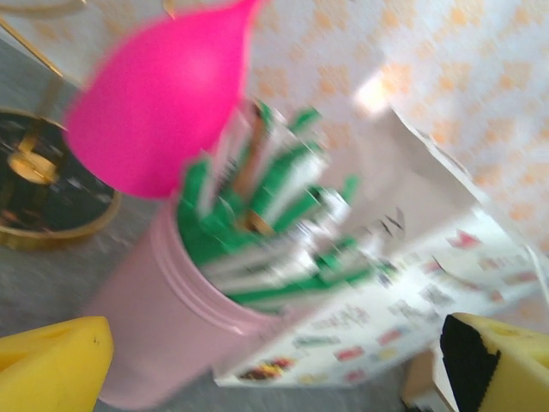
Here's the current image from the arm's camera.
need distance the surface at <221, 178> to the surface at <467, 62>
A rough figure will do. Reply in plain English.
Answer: The distance of the surface at <221, 178> from the surface at <467, 62> is about 475 mm.
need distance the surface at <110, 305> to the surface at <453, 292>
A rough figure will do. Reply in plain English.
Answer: The distance of the surface at <110, 305> from the surface at <453, 292> is about 266 mm.
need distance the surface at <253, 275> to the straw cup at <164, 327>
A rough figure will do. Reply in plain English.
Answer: The distance of the surface at <253, 275> from the straw cup at <164, 327> is about 77 mm.
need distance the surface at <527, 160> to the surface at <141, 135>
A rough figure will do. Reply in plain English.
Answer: The distance of the surface at <527, 160> from the surface at <141, 135> is about 699 mm.
